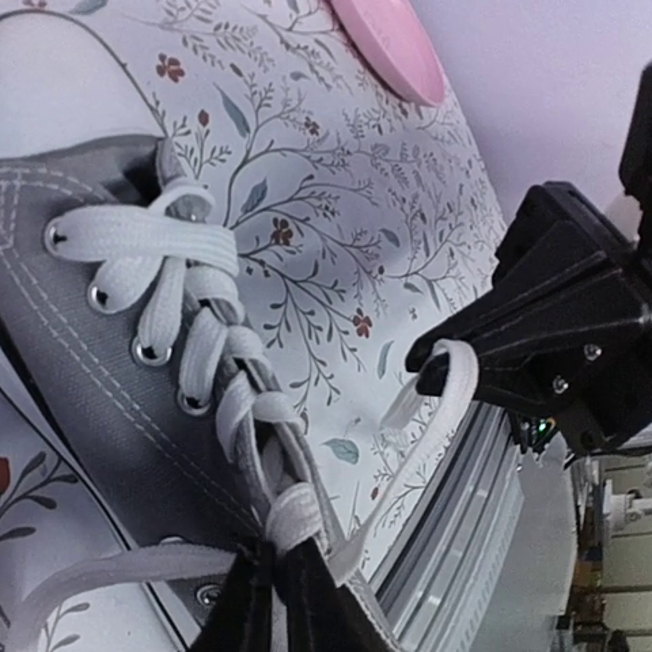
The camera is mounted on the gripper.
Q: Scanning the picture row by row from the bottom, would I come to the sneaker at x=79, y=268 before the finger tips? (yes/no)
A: No.
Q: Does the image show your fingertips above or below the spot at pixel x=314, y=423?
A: Below.
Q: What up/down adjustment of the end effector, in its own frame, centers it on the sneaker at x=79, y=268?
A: Up: 5.6 cm.
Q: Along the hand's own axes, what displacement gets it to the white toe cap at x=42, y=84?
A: Left: 5.9 cm / up: 9.9 cm / forward: 4.9 cm.
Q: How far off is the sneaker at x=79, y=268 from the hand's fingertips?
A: 7.7 cm.
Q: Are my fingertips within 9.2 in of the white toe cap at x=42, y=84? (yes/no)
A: Yes.
